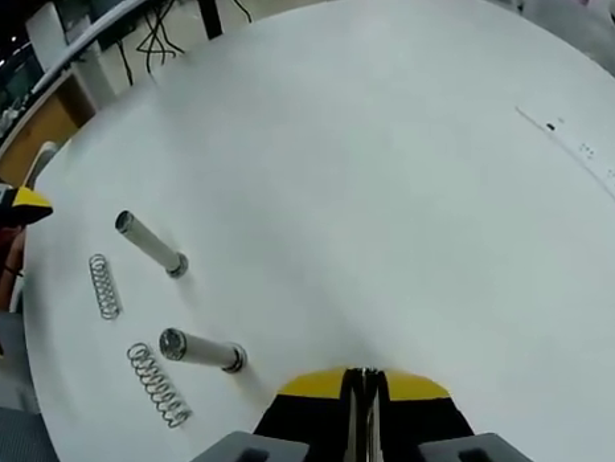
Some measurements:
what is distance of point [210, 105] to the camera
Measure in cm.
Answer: 26.1 centimeters
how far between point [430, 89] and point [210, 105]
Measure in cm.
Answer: 22.2 centimeters
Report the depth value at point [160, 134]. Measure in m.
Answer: 0.253 meters
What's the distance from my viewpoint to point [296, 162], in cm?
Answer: 19.8 centimeters
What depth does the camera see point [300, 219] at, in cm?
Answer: 17.3 centimeters
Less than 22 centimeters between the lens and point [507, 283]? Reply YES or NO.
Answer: YES
